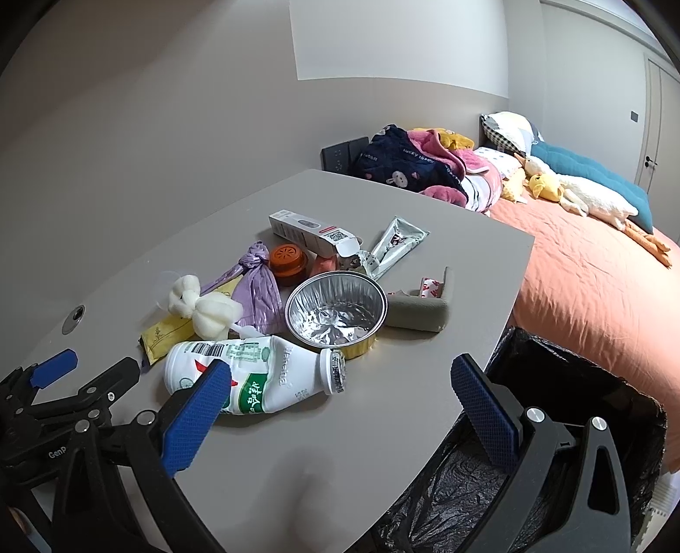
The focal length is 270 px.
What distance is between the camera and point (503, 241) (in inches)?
12.53

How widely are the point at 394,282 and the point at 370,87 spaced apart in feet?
2.08

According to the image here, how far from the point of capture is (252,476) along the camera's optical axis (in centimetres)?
14.0

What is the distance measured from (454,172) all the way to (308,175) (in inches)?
13.58

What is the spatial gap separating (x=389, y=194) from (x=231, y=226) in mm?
274

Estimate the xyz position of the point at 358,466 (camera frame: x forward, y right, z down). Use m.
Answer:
(0.145, 0.012, 0.126)

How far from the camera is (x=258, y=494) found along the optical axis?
130 mm

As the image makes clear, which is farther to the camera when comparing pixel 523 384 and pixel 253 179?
pixel 253 179

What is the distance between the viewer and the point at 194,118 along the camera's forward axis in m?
0.35

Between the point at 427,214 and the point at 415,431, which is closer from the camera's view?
the point at 415,431

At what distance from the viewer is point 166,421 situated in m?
0.06

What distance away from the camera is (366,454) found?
0.15m

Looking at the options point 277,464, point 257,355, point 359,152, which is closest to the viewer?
point 277,464

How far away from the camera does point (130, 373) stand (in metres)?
0.12

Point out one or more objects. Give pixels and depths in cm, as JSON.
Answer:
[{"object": "smooth grey counter", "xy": [339, 448], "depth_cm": 15.6}, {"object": "crinkled foil bowl", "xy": [337, 311], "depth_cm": 24.1}, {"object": "crushed white plastic bottle", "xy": [257, 374], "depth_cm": 17.6}]

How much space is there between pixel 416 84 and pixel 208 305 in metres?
0.98

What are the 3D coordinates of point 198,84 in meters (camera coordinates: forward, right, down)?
(0.321, -0.244, -0.333)

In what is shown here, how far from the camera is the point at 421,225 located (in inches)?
14.15
